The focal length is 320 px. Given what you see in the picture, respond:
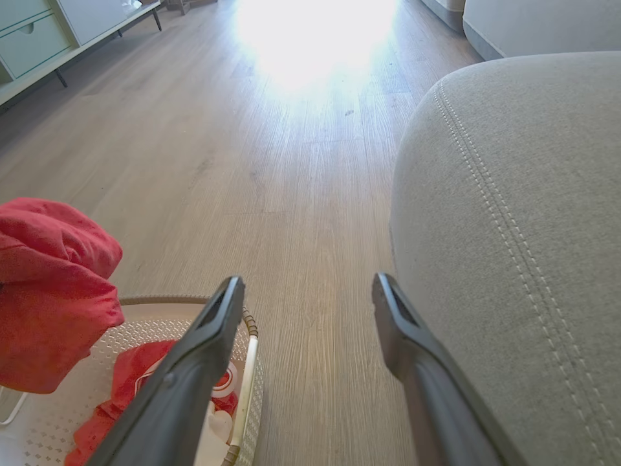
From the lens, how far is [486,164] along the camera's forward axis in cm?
25.6

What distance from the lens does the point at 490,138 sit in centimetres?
26.7

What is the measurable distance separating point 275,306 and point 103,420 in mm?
292

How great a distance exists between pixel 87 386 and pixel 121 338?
95mm

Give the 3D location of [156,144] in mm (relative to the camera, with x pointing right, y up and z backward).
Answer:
(-500, 286, -1028)

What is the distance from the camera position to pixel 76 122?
1.242 metres

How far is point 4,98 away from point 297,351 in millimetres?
1391

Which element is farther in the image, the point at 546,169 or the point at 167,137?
the point at 167,137

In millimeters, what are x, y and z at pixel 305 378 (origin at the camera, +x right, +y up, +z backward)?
(-7, -219, -483)

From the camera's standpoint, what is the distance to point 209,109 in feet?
3.825

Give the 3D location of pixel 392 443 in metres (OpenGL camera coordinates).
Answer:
(0.107, -0.275, -0.417)

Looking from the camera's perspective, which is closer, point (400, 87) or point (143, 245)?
point (143, 245)

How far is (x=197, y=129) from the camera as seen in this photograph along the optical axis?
1.066m

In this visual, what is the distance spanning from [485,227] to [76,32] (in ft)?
6.129

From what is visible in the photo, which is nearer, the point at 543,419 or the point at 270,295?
the point at 543,419

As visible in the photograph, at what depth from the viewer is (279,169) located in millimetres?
850

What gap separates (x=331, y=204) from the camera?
73.9 centimetres

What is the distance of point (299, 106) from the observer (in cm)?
109.5

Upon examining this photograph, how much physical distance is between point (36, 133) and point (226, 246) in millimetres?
1146

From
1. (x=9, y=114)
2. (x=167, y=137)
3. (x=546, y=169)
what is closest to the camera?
(x=546, y=169)

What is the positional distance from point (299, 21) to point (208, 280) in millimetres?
1823

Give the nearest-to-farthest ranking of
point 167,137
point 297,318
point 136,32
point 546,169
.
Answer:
point 546,169 < point 297,318 < point 167,137 < point 136,32

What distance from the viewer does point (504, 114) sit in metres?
0.275
